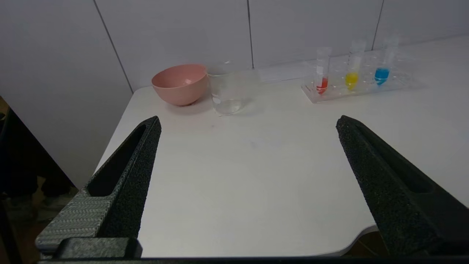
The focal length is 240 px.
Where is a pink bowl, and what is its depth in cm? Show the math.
Location: (184, 89)
Endpoints: (156, 91), (207, 78)
Apparent span = sqrt((207 - 156)^2 + (91 - 78)^2) = 53 px
Real span: about 12.9 cm
Distance from the camera = focal length * real span / apparent span = 240 * 12.9 / 53 = 58.4 cm
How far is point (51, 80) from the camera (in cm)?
73.0
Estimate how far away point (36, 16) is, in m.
0.61
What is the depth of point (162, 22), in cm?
65.7
